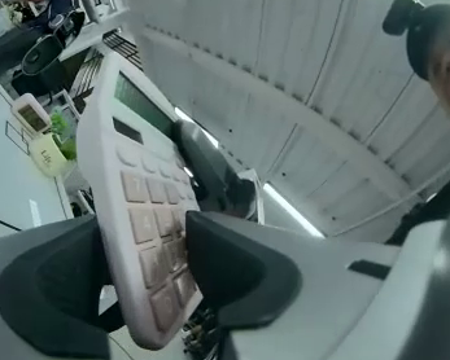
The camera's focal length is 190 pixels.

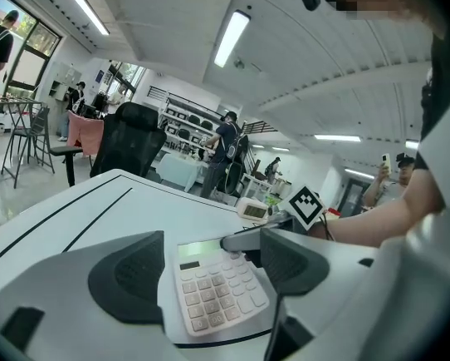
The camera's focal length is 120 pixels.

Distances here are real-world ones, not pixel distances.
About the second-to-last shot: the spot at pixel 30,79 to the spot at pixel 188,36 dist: 2.4 m
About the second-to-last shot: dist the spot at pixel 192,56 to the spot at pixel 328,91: 2.0 m
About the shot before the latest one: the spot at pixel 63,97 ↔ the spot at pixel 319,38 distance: 4.1 m
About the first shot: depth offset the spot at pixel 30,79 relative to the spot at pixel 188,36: -1.4 m
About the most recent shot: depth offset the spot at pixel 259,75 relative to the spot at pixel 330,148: -1.9 m
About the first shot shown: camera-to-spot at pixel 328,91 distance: 1.9 m
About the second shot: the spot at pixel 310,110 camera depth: 2.5 m
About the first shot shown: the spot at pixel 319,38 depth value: 1.5 m
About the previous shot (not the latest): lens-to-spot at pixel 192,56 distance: 2.7 m
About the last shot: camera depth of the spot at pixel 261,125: 6.0 m
